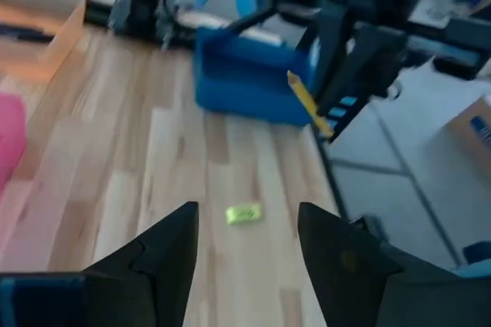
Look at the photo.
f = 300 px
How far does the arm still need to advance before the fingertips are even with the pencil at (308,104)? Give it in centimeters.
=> Roughly 16.5 cm.
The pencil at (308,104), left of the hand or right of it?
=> Right.
